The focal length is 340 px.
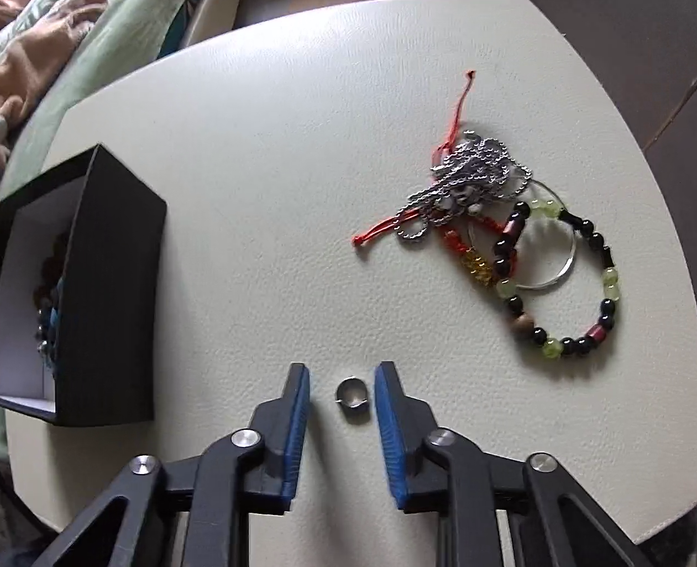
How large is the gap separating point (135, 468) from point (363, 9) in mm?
277

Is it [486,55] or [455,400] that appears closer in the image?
[455,400]

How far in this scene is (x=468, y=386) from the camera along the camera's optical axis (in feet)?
0.382

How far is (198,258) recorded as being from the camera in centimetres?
14.8

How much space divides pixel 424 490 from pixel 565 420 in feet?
0.259

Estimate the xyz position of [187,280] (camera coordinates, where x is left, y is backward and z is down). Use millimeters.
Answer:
(74, -146, -1)

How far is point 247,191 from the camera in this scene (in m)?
0.154

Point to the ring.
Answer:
(352, 395)

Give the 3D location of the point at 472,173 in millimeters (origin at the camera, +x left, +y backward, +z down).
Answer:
(-50, -127, -44)

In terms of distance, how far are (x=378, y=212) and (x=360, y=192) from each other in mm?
13

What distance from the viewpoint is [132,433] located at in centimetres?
12.7

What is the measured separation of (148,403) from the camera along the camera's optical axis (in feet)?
0.418

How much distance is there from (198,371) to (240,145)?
0.375 ft

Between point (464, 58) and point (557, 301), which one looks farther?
point (464, 58)

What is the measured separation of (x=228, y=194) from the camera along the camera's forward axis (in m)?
0.155

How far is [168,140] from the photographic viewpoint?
0.174 meters

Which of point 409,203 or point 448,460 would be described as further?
point 409,203

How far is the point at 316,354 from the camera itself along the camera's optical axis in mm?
129
